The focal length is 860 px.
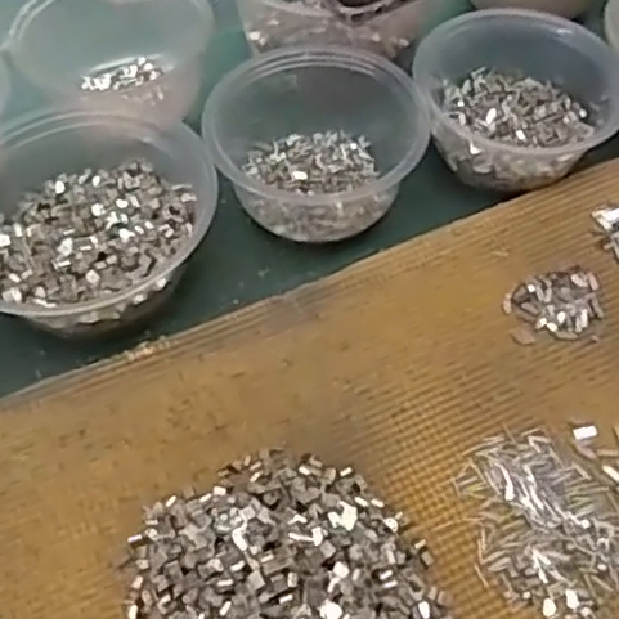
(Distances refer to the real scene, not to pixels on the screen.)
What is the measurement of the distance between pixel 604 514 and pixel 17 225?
317 mm

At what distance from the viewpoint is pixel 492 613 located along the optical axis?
34.7cm

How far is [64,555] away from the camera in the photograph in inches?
14.33

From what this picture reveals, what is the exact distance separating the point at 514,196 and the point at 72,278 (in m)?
0.242

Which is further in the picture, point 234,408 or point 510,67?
point 510,67

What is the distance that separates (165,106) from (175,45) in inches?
2.21

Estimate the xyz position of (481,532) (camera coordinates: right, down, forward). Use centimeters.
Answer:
(7.3, 9.4, 36.6)

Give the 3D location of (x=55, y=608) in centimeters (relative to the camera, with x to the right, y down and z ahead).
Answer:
(-10.3, 12.1, 35.1)

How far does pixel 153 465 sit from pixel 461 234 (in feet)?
0.656

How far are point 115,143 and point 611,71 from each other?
0.280 meters

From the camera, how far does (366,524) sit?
361mm

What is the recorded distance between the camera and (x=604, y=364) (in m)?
0.413

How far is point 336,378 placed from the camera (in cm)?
41.2

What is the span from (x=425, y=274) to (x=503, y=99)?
135mm

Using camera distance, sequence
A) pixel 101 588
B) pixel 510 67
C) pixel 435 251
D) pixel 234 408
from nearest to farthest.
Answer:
pixel 101 588, pixel 234 408, pixel 435 251, pixel 510 67

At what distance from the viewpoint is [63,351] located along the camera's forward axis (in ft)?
1.405

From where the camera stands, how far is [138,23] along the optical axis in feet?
1.880

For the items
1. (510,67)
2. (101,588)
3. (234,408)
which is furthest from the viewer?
(510,67)

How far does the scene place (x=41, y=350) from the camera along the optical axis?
0.431m

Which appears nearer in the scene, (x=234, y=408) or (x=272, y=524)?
(x=272, y=524)

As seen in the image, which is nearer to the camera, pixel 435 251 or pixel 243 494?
pixel 243 494

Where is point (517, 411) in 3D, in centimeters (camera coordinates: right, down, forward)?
(9.6, 4.7, 40.0)

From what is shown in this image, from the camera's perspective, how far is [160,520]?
0.364 metres
